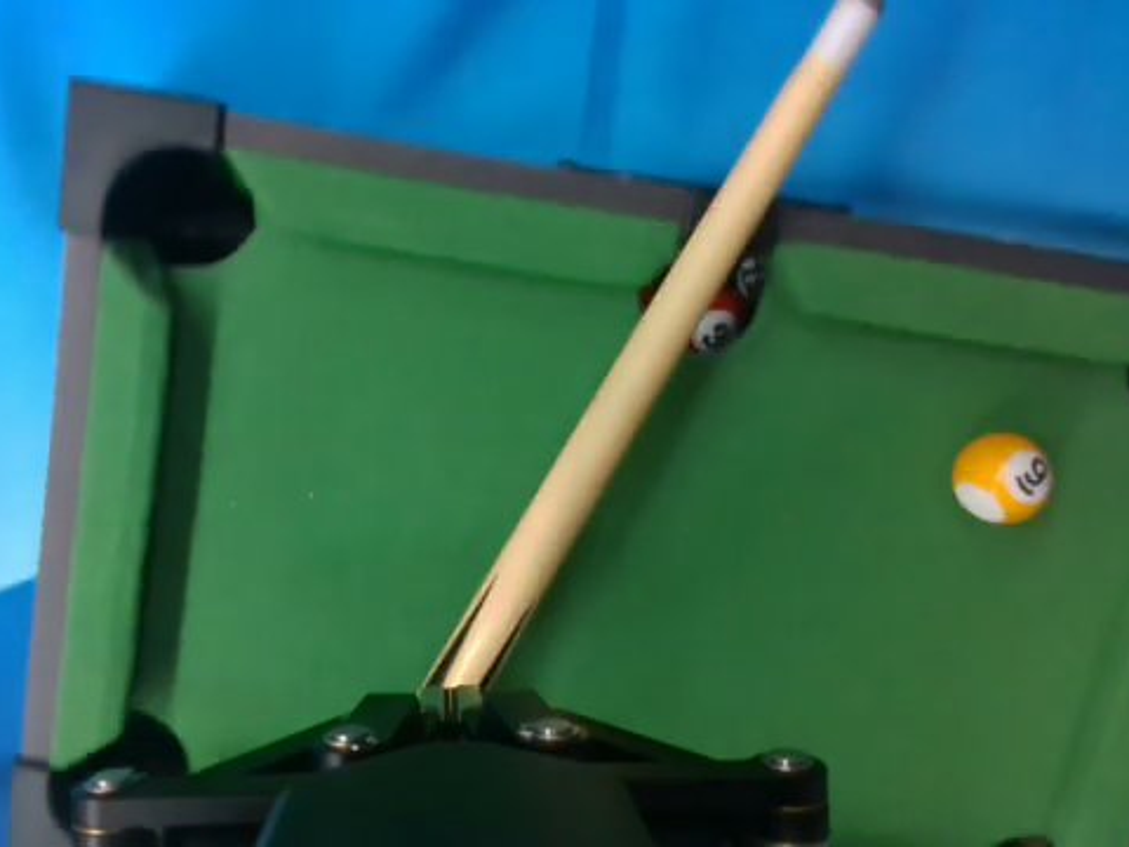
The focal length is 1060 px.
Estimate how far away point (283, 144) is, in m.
0.275
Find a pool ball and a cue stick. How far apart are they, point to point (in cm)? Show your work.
Pool ball: at (1005, 474), depth ≈ 29.4 cm
Cue stick: at (544, 537), depth ≈ 28.6 cm
Offset across the image ≈ 12.8 cm
Depth offset = 29.4 − 28.6 = 0.8 cm
Distance = √(offset across the image² + depth offset²) = √(12.8² + 0.8²) = 12.8 cm
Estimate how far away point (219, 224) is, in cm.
30.5
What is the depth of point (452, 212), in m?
0.280
